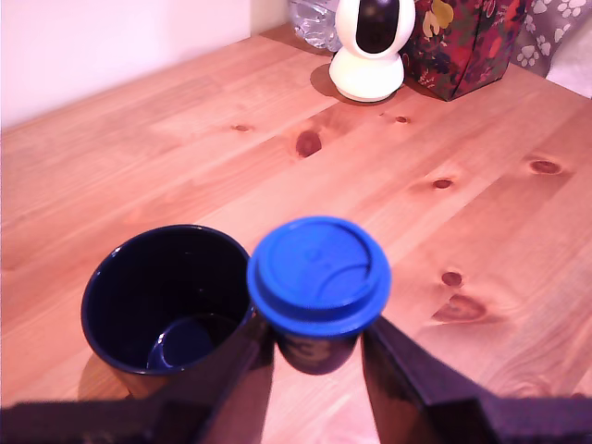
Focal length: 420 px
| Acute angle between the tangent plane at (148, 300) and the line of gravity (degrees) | 1 degree |
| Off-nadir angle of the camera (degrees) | 41 degrees |
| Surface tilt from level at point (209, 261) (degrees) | 85 degrees |
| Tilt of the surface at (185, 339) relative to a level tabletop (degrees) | 4 degrees |
